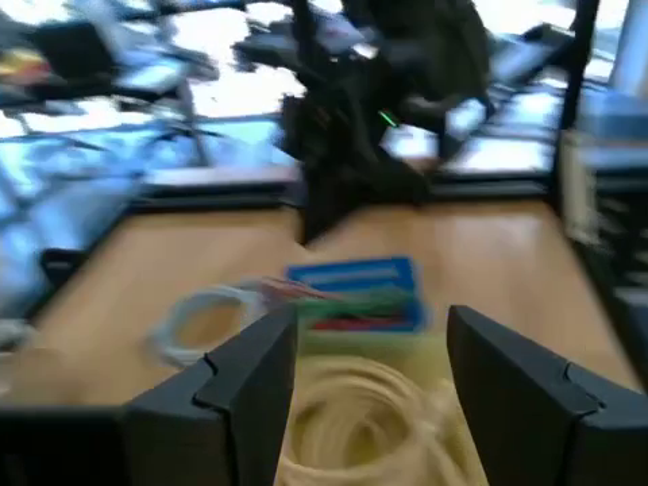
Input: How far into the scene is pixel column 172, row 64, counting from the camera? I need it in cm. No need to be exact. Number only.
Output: 216
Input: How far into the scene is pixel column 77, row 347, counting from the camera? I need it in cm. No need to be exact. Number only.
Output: 55
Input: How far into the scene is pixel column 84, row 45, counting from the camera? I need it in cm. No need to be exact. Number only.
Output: 198
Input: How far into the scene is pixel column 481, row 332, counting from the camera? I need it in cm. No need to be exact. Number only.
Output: 9
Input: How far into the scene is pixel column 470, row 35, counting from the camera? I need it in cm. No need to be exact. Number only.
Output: 32
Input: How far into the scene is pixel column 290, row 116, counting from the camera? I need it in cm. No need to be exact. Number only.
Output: 37
